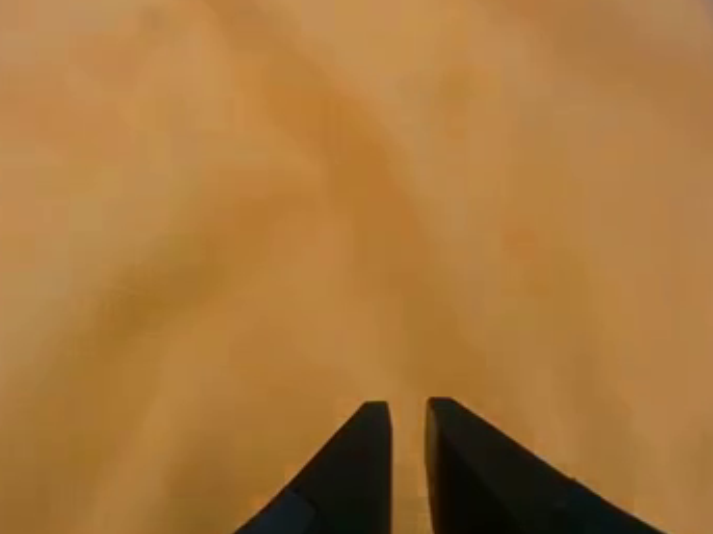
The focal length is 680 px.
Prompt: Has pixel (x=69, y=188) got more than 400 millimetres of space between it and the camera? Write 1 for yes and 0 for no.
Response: 0

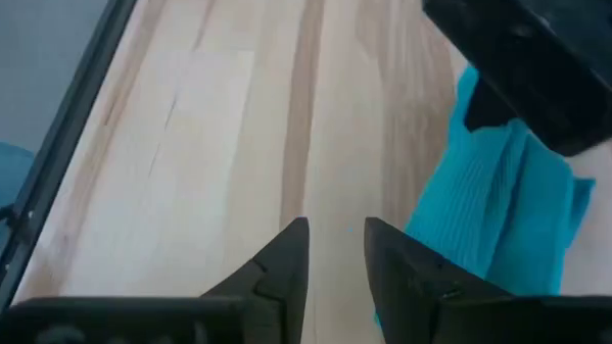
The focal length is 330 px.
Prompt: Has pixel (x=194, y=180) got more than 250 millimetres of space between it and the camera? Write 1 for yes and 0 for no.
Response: 0

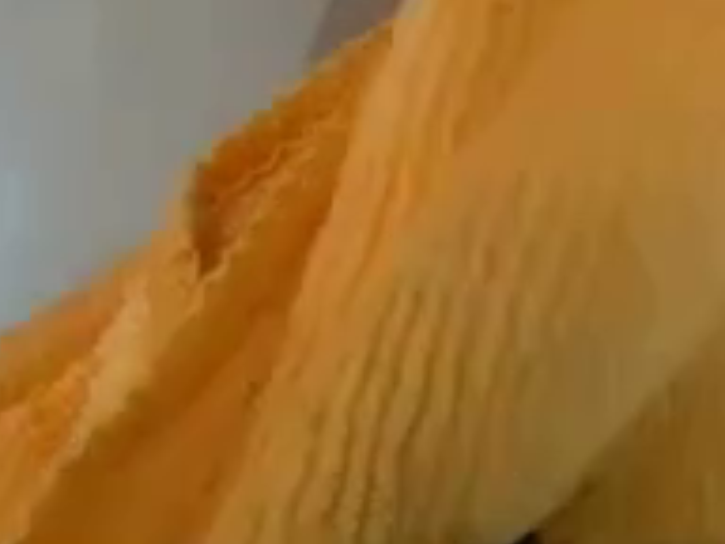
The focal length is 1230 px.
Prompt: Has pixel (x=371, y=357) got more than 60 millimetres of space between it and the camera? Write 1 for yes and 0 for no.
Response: 1

